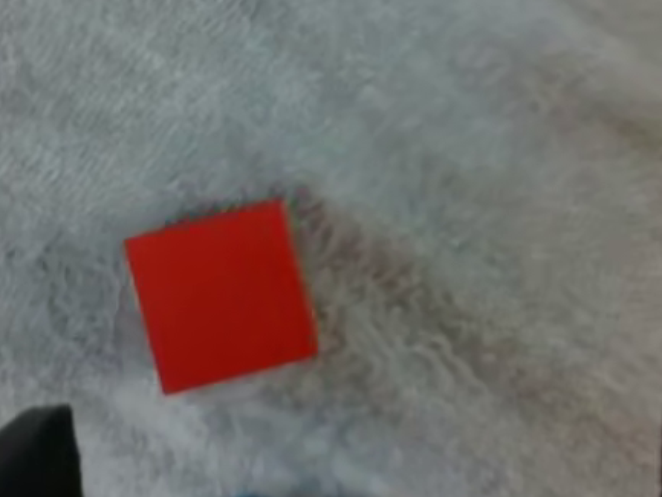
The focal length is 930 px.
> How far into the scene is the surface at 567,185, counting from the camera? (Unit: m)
0.260 m
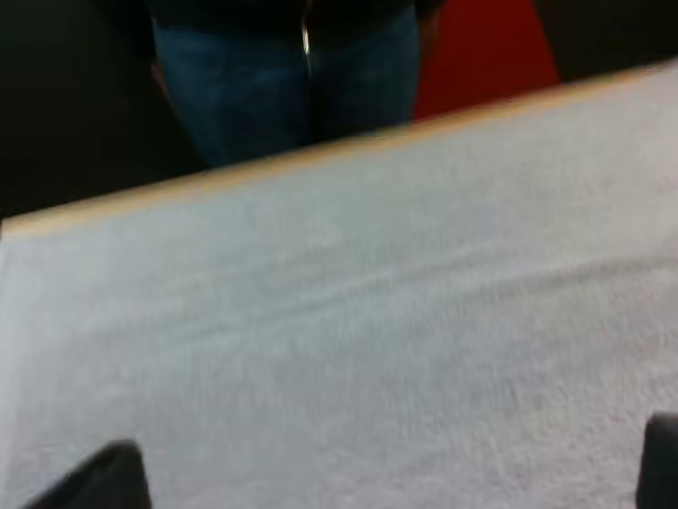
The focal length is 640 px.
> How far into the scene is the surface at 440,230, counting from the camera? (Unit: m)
0.539 m
